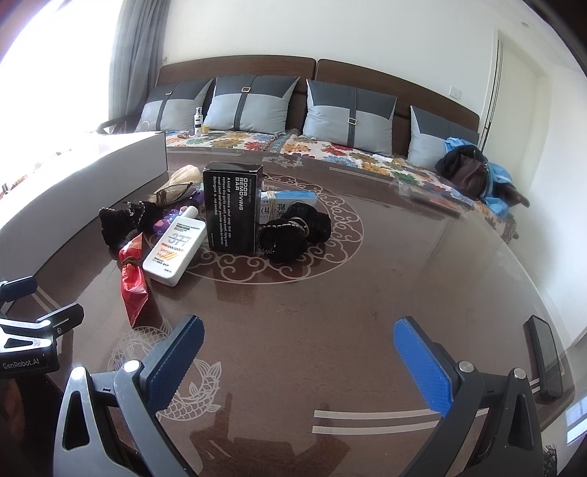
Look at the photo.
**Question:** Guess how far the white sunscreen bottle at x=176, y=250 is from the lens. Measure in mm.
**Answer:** 221

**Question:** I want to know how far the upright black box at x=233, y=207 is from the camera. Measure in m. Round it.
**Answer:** 0.23

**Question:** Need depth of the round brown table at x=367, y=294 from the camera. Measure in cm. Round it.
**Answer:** 24

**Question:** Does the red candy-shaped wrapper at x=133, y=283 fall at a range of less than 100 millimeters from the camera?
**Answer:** No.

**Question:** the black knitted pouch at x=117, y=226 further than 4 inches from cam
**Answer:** Yes.

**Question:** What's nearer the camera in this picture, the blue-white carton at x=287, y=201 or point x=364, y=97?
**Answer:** blue-white carton at x=287, y=201

